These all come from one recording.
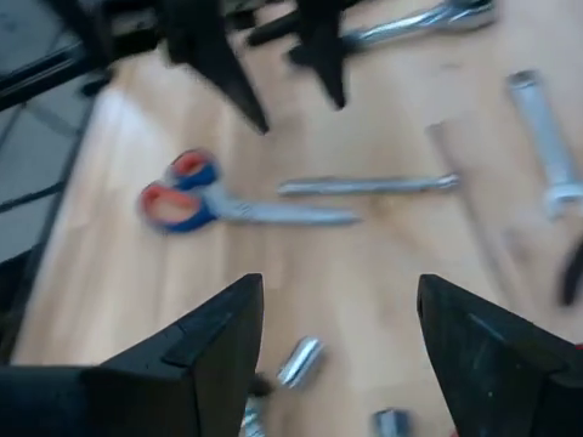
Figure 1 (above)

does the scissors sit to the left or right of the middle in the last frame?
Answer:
left
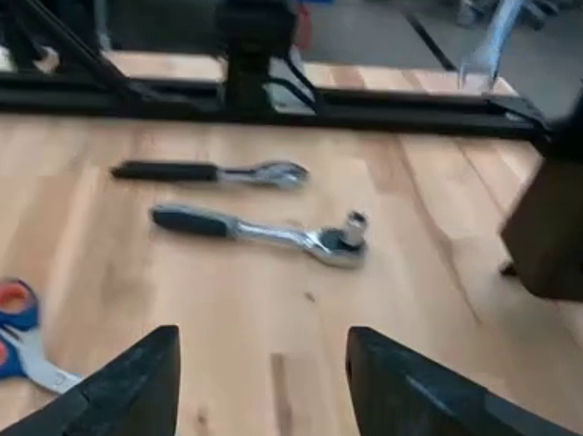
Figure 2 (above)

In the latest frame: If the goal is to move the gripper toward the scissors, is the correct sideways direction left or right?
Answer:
left
